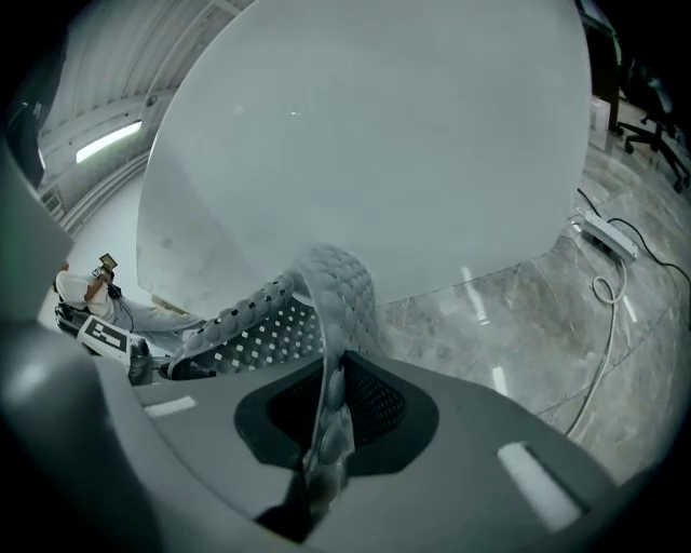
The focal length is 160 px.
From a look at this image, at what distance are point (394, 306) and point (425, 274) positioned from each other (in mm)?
140

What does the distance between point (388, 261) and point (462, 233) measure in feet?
0.458

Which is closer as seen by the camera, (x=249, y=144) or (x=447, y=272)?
(x=249, y=144)

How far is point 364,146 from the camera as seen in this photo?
0.491 ft

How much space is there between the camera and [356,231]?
0.246m

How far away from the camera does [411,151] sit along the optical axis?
0.149 metres

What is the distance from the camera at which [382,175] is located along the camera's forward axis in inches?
6.89

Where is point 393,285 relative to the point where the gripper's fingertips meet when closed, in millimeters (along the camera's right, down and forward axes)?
(120, -26, 253)

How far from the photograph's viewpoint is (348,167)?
0.171m

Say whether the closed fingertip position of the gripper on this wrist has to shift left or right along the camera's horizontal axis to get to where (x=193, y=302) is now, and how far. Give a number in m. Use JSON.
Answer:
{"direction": "left", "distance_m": 0.588}

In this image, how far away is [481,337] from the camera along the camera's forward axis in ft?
0.891

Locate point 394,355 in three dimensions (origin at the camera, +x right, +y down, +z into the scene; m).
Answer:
(0.123, 0.199, 0.361)

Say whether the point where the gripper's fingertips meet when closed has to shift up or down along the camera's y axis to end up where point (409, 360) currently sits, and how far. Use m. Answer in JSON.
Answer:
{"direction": "down", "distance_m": 0.146}

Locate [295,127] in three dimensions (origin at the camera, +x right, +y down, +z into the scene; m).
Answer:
(-0.051, -0.154, 0.135)

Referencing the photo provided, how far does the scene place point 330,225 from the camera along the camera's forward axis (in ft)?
0.783

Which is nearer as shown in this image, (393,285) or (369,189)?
(369,189)

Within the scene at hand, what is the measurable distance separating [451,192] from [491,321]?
0.292 metres

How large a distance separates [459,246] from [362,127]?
0.247 m

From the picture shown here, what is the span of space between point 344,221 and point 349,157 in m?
0.091

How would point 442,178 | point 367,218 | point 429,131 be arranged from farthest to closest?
point 367,218 > point 442,178 > point 429,131

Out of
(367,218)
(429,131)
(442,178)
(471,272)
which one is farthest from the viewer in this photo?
(471,272)

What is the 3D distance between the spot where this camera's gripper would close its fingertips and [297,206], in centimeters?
19.2

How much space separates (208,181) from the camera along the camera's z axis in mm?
176

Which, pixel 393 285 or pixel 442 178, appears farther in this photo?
pixel 393 285

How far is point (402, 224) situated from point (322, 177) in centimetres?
13.0

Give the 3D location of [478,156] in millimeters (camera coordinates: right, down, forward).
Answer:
(164, -143, 138)

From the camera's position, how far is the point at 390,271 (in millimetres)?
319
